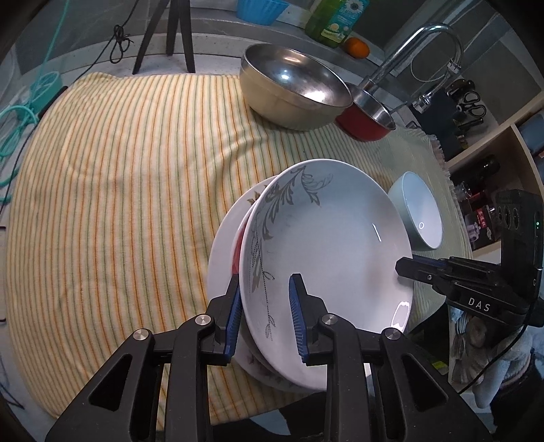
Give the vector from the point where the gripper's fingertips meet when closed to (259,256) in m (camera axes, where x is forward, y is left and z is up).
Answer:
(0.006, 0.006, 0.014)

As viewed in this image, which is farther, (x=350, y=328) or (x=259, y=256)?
(x=259, y=256)

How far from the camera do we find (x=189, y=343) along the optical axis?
6.3 centimetres

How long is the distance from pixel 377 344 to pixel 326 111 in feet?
0.672

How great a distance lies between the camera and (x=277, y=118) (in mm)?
208

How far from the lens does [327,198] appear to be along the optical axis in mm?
175

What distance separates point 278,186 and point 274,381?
0.478 feet

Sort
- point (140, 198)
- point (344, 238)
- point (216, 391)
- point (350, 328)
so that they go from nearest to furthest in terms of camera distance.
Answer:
point (350, 328) → point (216, 391) → point (140, 198) → point (344, 238)

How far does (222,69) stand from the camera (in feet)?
1.004

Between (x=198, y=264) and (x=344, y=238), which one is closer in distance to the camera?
(x=198, y=264)

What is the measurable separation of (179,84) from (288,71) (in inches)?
5.96

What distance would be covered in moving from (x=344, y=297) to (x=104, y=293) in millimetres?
202

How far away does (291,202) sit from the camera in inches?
6.16

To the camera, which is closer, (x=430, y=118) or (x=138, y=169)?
(x=138, y=169)

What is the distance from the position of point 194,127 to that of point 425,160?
528mm

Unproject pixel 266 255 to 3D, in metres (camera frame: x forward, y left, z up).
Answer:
(0.140, 0.001, -0.020)

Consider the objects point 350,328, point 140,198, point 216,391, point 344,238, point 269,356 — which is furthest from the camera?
point 344,238

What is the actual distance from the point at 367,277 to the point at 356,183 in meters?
0.089

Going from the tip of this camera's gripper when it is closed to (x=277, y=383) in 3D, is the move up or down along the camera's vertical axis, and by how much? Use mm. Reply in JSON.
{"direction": "down", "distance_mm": 86}

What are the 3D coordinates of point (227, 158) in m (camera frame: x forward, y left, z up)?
(0.193, 0.040, 0.065)

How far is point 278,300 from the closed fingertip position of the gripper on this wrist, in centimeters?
1.9

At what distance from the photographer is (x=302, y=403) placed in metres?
0.146

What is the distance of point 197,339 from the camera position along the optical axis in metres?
0.066

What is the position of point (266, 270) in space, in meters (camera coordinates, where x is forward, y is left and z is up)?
(0.137, 0.002, -0.030)

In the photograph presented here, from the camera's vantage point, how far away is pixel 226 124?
0.701ft

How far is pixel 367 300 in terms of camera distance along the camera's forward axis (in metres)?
0.172

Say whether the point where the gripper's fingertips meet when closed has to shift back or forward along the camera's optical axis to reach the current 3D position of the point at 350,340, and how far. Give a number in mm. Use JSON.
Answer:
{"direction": "back", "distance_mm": 68}
